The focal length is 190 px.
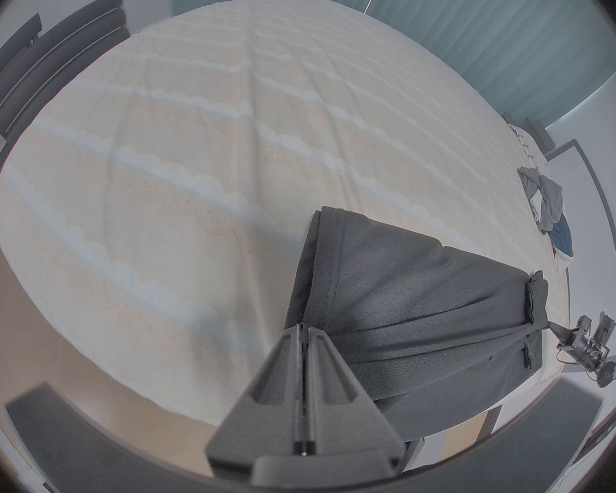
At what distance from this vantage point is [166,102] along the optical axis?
0.119 metres

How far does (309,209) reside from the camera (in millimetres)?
134

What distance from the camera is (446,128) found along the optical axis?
9.75 inches

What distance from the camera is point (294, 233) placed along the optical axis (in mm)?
126

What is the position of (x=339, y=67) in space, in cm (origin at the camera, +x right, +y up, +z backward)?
(4.9, 26.4, -20.4)

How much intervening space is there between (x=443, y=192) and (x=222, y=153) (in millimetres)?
238

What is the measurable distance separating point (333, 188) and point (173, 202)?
118 millimetres

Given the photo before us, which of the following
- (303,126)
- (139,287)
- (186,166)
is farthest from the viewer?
(303,126)

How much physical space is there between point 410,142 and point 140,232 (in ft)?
0.939

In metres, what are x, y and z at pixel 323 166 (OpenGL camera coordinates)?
(0.013, 0.066, -0.147)

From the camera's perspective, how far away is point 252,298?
0.108 m

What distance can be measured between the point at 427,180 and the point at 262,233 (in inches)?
7.61

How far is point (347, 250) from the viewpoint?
0.412 ft

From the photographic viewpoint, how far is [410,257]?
140 mm

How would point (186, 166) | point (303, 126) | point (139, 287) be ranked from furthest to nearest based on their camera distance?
1. point (303, 126)
2. point (186, 166)
3. point (139, 287)

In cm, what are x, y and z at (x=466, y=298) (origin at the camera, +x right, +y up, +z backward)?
(16.9, -5.7, -16.1)

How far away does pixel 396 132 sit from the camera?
192mm

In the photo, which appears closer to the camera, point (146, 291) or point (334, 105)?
point (146, 291)

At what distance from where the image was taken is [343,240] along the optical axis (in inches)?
4.94

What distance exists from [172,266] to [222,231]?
0.126 ft

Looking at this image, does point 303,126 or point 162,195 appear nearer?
point 162,195

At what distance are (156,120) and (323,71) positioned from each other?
0.702 feet

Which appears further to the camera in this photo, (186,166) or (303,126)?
(303,126)
